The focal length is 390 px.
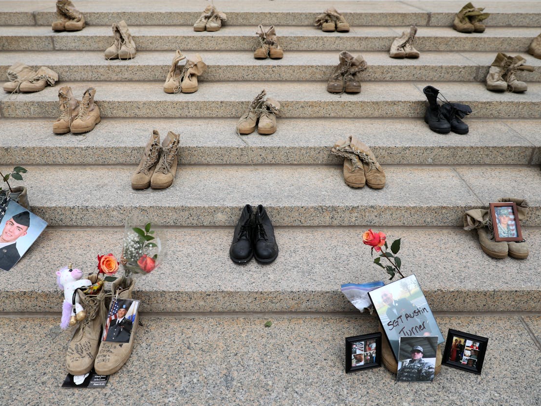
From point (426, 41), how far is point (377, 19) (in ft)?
2.62

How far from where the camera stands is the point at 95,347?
2056 millimetres

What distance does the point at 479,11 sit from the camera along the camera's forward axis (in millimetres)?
4667

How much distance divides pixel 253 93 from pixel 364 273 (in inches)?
86.7

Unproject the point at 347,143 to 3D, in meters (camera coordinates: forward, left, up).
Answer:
(3.02, -0.60, 0.47)

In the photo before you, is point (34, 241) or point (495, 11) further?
point (495, 11)

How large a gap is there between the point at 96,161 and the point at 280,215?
163 centimetres

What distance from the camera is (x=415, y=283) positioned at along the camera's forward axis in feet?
6.97

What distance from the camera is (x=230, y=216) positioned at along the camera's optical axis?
9.13ft

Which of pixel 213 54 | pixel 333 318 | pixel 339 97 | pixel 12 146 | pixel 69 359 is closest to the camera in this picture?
pixel 69 359

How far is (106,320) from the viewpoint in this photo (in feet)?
6.80

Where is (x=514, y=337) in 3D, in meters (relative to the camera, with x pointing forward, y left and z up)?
(2.28, -1.43, -0.79)

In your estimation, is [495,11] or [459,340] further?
[495,11]

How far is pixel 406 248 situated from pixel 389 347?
0.82 m

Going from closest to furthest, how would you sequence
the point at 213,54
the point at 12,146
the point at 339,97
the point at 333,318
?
the point at 333,318, the point at 12,146, the point at 339,97, the point at 213,54

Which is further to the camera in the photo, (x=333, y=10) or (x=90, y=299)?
(x=333, y=10)

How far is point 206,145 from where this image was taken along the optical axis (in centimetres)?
317

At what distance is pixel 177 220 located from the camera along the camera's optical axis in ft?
9.15

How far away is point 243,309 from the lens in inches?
93.8

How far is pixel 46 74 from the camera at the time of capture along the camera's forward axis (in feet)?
12.5

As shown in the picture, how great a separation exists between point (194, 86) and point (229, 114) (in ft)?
1.56

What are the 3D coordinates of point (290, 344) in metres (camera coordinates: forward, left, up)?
(2.21, -0.12, -0.81)

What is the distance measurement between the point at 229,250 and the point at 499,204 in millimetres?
1839
